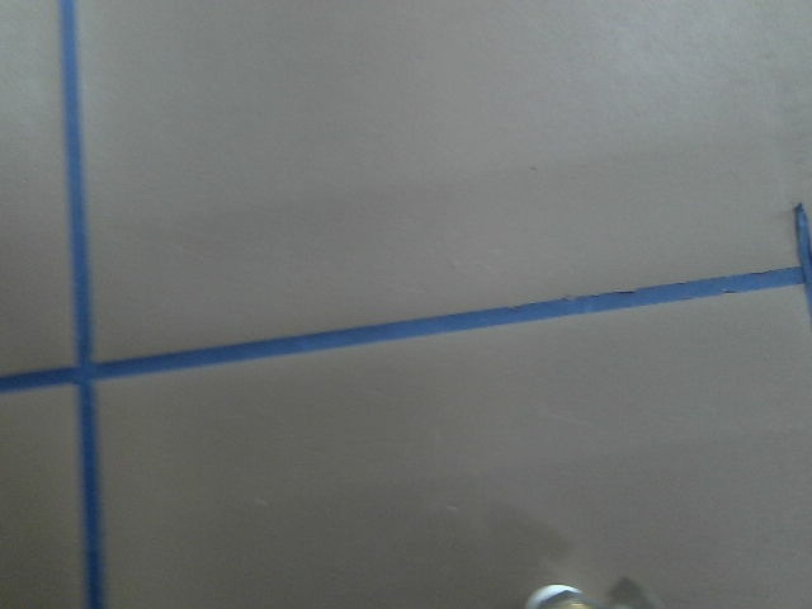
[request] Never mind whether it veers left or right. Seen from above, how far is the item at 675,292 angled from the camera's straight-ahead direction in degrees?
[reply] About 83°.
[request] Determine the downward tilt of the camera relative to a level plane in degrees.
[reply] About 82°.
